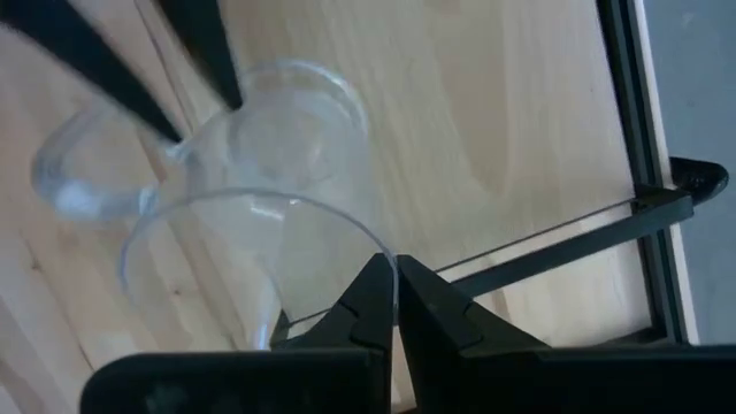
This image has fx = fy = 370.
The handle @ <78, 198> has a depth from the camera of 327mm.
The shelf @ <518, 138> has a depth from the camera of 189mm.
The spot at pixel <403, 198> has a depth from the camera of 194mm.
The spot at pixel <459, 365> has a depth from the camera of 61mm.
The spot at pixel <205, 305> has a depth from the camera of 355mm.
The spot at pixel <427, 110> has a depth from the camera of 184mm.
